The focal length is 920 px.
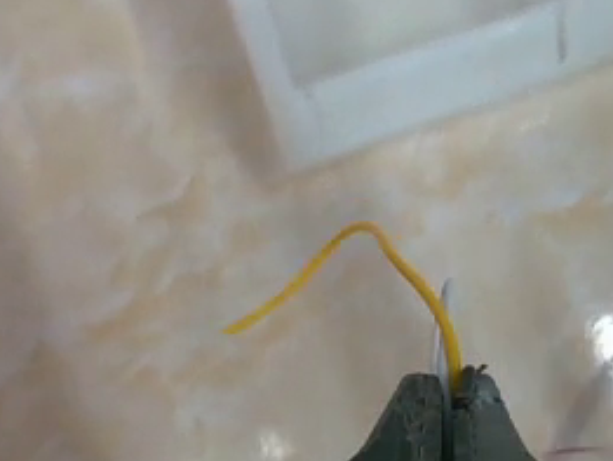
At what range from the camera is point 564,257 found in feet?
1.102

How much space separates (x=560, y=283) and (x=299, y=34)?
13.5cm

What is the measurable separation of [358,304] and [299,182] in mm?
50

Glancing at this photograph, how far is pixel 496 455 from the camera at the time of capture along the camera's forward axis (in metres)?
0.103

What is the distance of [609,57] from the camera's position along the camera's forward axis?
32.6 cm

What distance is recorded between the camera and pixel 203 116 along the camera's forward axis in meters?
0.349

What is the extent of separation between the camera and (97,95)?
0.351 m

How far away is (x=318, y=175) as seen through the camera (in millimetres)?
344

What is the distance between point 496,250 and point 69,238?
15.4 cm

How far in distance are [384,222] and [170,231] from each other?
3.03 inches

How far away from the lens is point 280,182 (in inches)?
13.53

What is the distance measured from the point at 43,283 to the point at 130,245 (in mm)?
32

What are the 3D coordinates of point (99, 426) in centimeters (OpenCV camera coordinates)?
(-7.0, 6.8, 32.7)

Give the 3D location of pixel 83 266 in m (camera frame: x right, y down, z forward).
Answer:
(-0.077, 0.013, 0.339)

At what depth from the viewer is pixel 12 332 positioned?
0.334 m

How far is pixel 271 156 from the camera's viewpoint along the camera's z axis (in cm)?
34.6

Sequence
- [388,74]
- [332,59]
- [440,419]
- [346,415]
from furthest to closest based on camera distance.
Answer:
[332,59]
[346,415]
[388,74]
[440,419]

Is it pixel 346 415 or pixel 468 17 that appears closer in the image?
pixel 346 415

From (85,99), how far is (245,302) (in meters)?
0.094

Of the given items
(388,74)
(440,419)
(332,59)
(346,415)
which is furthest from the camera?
(332,59)

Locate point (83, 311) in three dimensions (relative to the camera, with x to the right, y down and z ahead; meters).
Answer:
(-0.077, 0.029, 0.335)

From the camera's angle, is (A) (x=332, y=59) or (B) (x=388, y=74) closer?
(B) (x=388, y=74)

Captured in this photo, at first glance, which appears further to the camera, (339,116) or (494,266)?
(494,266)
